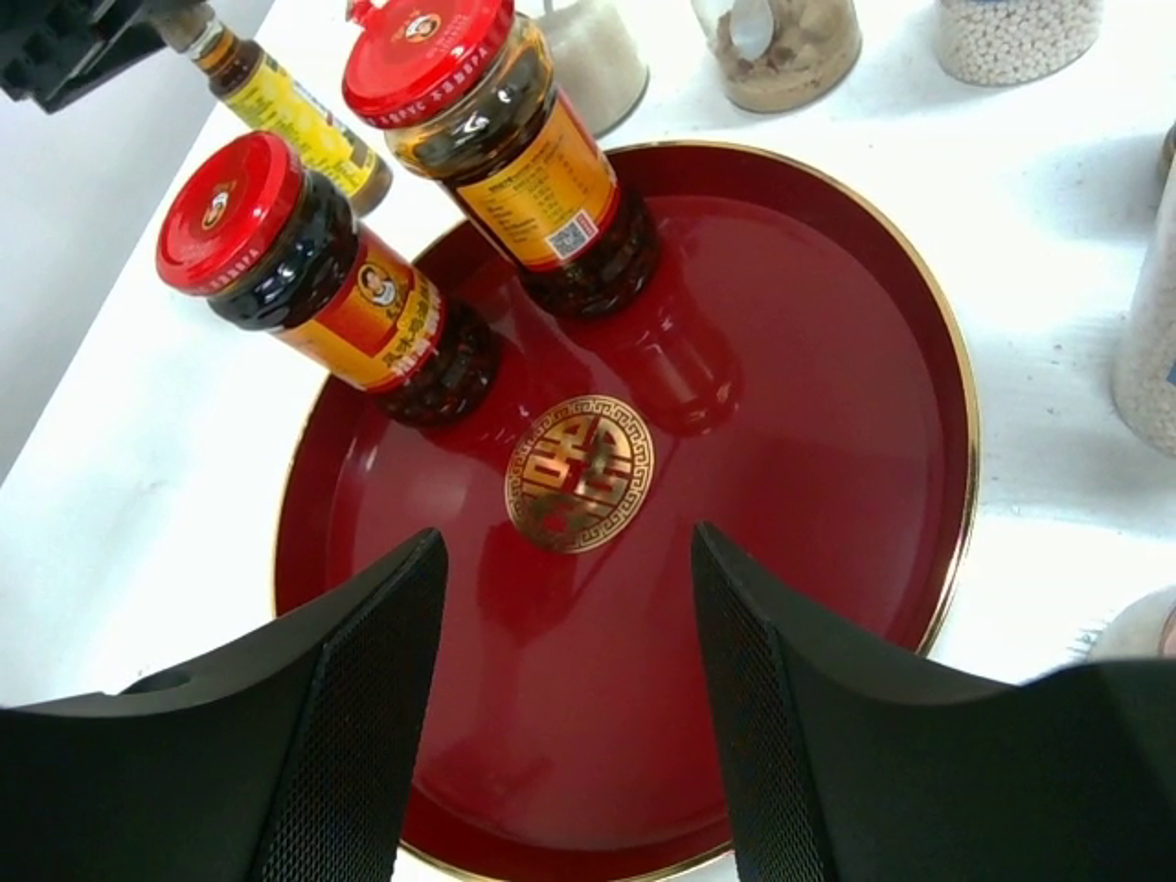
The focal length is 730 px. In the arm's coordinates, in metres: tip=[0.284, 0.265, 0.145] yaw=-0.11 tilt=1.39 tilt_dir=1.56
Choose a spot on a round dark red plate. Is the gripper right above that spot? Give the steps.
Round dark red plate: at (785, 362)
Spot straight below the gripper: (747, 653)
Gap right in the image ≈ 0.029 m
Gap up in the image ≈ 0.106 m
Image right, in the arm's axes = (cos(yaw), sin(yaw)) = (cos(-0.11), sin(-0.11)) = (0.994, -0.110)
Image up, in the arm's axes = (-sin(yaw), cos(yaw)) = (0.110, 0.994)
Move = gap right × image right + gap up × image up = 0.029 × (0.994, -0.110) + 0.106 × (0.110, 0.994) = (0.040, 0.102) m
Target = tip + move = (0.284, 0.265) + (0.040, 0.102) = (0.324, 0.367) m
Distance to move = √(0.040² + 0.102²) = 0.110 m
Lined up (within 0.02 m)? 0.110 ≥ 0.02, so no
